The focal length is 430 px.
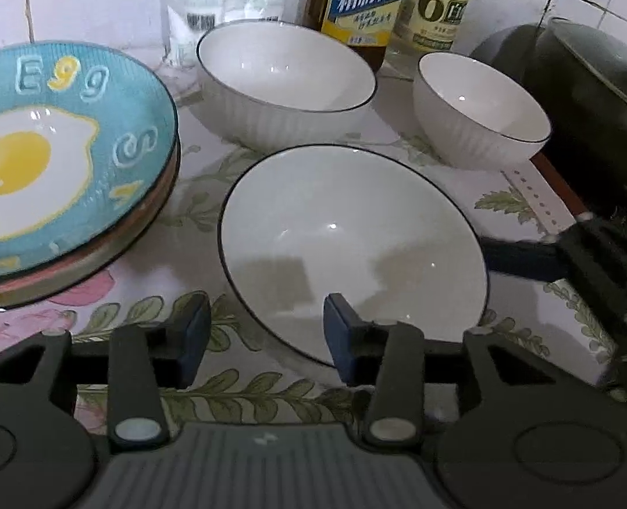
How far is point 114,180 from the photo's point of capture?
20.3 centimetres

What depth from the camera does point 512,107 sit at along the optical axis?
12.59 inches

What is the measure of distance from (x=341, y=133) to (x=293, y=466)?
215 mm

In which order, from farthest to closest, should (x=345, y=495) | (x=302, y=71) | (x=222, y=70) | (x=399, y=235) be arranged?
(x=302, y=71), (x=222, y=70), (x=399, y=235), (x=345, y=495)

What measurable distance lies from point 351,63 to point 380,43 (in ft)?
0.322

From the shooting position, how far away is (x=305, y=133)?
0.765ft

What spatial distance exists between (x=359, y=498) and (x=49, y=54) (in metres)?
0.305

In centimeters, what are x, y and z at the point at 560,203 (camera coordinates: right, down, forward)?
(20.7, -3.5, 31.6)

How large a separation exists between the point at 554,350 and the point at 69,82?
0.347m

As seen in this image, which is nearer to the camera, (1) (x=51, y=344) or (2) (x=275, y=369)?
(1) (x=51, y=344)

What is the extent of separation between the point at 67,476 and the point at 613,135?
419 mm

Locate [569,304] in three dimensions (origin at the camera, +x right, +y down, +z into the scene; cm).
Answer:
(16.8, 3.7, 24.6)

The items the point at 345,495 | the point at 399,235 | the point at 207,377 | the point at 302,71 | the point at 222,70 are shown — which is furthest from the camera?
the point at 302,71

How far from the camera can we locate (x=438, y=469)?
56mm

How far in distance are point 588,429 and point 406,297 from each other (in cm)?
14.4

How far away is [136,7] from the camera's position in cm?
29.9

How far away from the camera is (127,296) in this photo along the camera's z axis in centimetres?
19.0

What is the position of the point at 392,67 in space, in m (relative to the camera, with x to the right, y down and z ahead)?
(0.083, -0.184, 0.398)

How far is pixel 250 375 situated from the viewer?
18.2 cm

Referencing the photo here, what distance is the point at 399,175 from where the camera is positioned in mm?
206

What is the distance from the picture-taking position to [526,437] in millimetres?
59

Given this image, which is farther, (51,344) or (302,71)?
(302,71)

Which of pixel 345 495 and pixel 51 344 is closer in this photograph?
pixel 345 495
